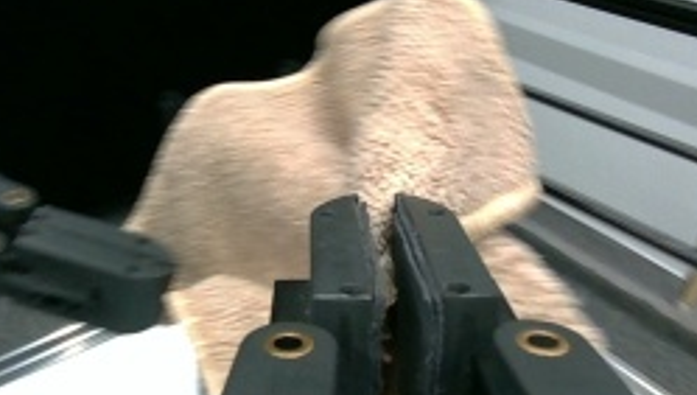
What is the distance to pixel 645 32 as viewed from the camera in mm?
1263

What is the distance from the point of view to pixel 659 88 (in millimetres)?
1275

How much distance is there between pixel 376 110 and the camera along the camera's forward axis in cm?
15.0

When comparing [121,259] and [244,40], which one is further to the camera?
[244,40]

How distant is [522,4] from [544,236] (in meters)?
0.58

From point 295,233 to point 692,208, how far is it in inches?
53.52

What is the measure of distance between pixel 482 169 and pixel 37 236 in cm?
11.1

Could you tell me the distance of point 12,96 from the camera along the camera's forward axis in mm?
1190

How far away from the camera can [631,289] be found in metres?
1.44

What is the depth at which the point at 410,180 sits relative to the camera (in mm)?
135

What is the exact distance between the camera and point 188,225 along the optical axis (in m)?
0.17

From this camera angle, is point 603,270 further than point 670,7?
Yes

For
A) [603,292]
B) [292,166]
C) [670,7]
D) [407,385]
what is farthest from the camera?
[603,292]

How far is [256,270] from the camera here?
16.6 centimetres

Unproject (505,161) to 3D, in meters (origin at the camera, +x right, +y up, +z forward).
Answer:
(0.036, 0.008, 0.142)

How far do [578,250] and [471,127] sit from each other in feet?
4.95

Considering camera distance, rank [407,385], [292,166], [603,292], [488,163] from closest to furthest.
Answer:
[407,385] → [488,163] → [292,166] → [603,292]

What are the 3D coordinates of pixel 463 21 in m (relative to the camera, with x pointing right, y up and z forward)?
(0.030, 0.046, 0.160)

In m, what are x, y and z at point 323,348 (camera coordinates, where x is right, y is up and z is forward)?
(-0.003, -0.017, 0.068)

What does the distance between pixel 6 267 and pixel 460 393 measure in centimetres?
12.0

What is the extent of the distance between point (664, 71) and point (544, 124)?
32.4cm

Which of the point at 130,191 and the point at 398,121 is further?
the point at 130,191

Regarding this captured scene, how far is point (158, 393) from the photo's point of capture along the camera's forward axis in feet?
1.38
